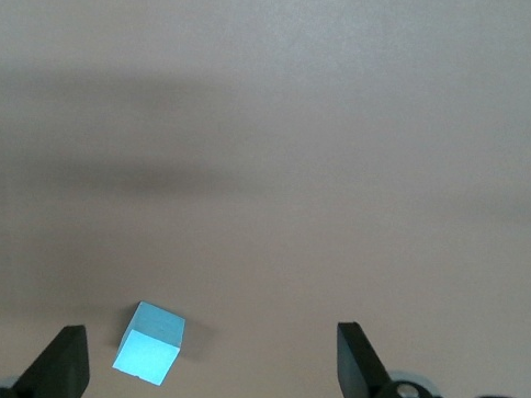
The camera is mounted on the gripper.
Q1. I'm the arm. In my wrist camera, how far is the light blue cube at column 149, row 348 above or below where I'm pointing? Use a full sentence.
A1. Seen from the wrist camera, the light blue cube at column 149, row 348 sits off the gripper axis vertically, at 175 mm down.

Q2. How far forward, along the gripper's axis, is the light blue cube at column 149, row 348 from the tips of the jaws? Use a full sentence.
A2. The light blue cube at column 149, row 348 lies ahead of the gripper tips, along the gripper axis, by 304 mm.

Q3. Does the end effector need a leftward or rightward shift to align with the light blue cube at column 149, row 348? Use a full sentence.
A3. Measured against the claw, the light blue cube at column 149, row 348 lies left.

